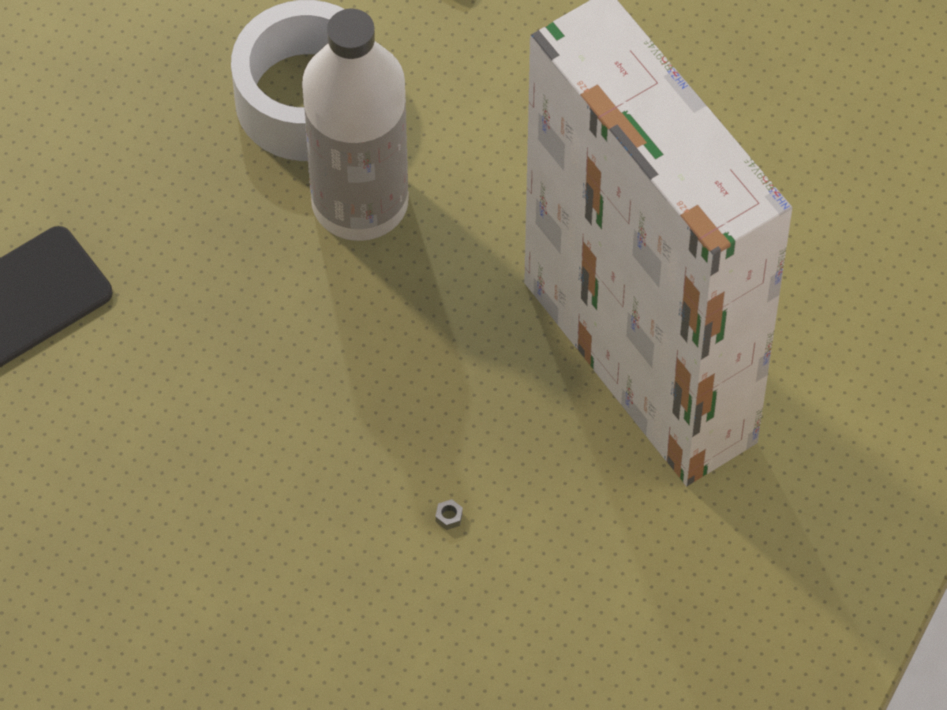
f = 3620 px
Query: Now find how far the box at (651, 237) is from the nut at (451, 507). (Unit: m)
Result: The box at (651, 237) lies at a distance from the nut at (451, 507) of about 0.27 metres.
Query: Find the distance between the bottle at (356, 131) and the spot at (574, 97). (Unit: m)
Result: The Euclidean distance from the bottle at (356, 131) to the spot at (574, 97) measures 0.22 metres.
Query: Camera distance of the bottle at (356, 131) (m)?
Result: Looking through the camera, the bottle at (356, 131) is about 2.34 metres away.
